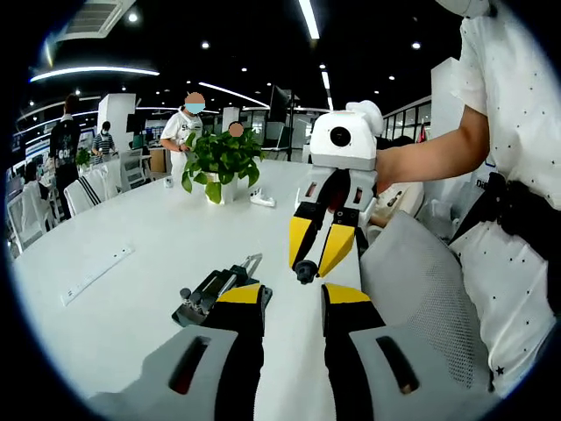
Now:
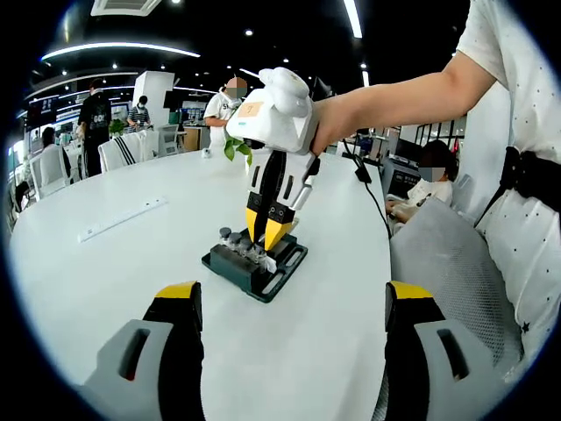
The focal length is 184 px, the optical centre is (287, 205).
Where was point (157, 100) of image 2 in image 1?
[120, 124]
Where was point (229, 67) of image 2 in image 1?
[188, 82]
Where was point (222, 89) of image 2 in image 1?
[181, 108]
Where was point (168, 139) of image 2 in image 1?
[134, 165]
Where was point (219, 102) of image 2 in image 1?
[177, 122]
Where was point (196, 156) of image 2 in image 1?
[159, 187]
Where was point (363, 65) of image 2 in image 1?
[322, 66]
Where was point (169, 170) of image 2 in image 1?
[133, 208]
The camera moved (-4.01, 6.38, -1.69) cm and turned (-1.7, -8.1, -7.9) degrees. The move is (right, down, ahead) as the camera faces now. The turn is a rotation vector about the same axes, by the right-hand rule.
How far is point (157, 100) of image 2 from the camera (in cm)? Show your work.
Same point in image 1: (120, 124)
Lens distortion: too large to triangulate
Estimated depth ≈ 307.1 cm
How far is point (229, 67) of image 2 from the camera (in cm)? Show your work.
Same point in image 1: (188, 82)
Lens distortion: too large to triangulate
Estimated depth ≈ 336.0 cm
